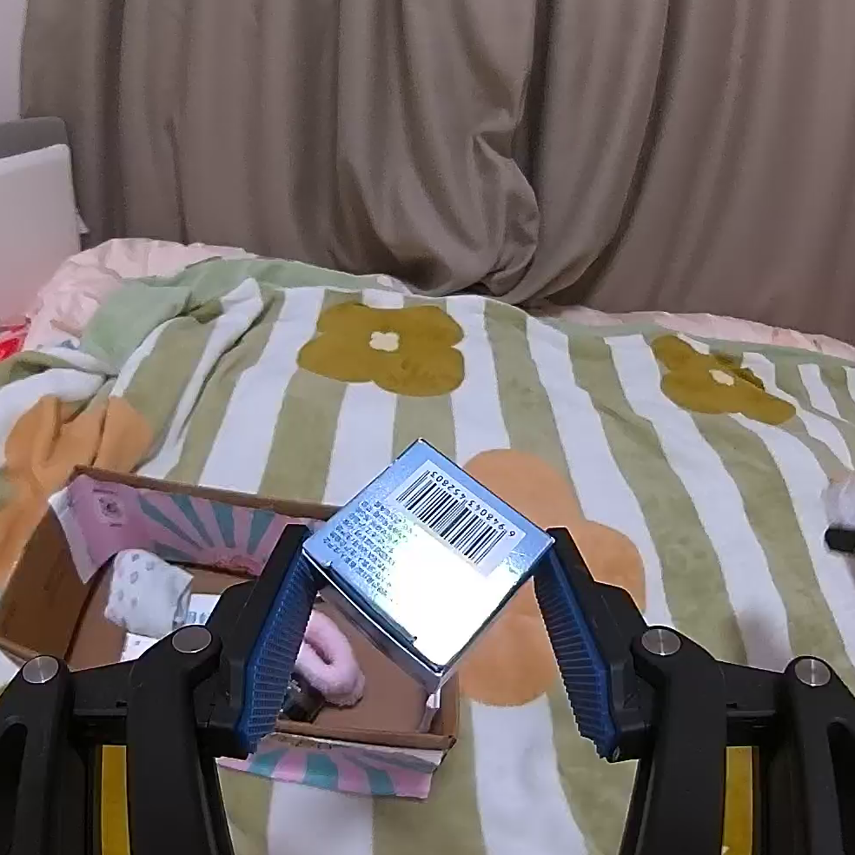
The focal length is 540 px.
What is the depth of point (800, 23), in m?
0.706
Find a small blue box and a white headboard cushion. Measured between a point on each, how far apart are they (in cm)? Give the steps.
Small blue box: at (425, 556), depth ~ 9.8 cm
White headboard cushion: at (0, 227), depth ~ 68.9 cm
Offset across the image ~ 84.1 cm
Depth offset = 68.9 - 9.8 = 59.1 cm
Distance = sqrt(offset across the image**2 + depth offset**2) = sqrt(84.1**2 + 59.1**2) = 102.8 cm
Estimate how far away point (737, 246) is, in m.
1.014
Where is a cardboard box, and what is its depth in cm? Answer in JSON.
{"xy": [222, 537], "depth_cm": 39.7}
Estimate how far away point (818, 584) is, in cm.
45.2
